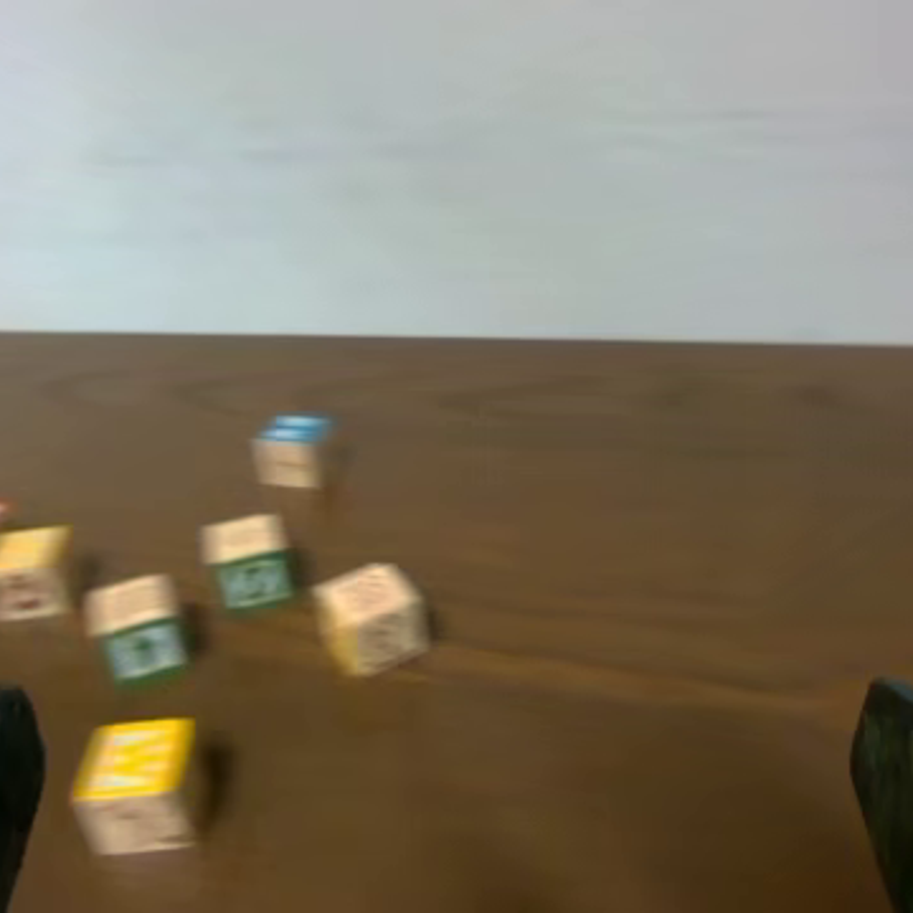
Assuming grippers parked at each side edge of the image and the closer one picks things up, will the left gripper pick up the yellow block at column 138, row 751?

yes

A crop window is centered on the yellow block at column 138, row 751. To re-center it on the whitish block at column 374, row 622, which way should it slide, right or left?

right

